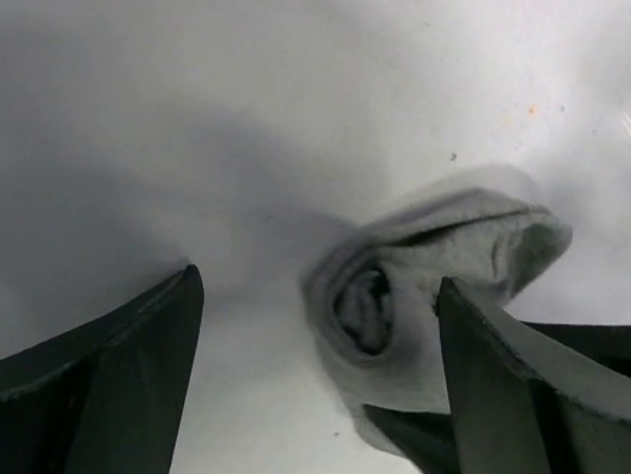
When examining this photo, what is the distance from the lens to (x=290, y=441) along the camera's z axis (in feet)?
0.72

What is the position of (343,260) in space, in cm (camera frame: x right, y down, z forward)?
(1.0, 0.8, 18.7)

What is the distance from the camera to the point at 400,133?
6.90 inches

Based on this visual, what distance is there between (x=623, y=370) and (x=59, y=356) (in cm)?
16.7

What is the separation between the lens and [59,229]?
0.13 m

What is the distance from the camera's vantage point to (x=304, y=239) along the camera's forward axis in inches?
6.78

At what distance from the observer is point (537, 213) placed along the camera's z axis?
225mm

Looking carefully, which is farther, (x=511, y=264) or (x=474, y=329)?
(x=511, y=264)

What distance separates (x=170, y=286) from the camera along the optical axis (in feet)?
0.43

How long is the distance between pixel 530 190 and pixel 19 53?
0.659ft

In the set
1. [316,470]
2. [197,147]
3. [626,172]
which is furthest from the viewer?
[626,172]

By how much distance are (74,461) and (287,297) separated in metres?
0.10

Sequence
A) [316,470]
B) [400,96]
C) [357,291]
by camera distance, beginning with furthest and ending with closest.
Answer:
[316,470], [357,291], [400,96]

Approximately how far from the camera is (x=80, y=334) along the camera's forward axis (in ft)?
0.33

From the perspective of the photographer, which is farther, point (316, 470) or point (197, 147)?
point (316, 470)

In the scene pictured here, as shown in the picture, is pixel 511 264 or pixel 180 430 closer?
pixel 180 430

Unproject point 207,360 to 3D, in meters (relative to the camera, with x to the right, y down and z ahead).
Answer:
(-0.032, 0.037, 0.172)

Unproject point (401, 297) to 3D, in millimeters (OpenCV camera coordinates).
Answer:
(29, 20, 185)

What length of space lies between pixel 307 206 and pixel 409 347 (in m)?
0.06

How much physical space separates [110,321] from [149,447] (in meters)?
0.03

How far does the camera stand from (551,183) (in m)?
0.25

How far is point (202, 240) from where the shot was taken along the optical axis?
0.15 meters

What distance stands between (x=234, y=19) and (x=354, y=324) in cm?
10.6
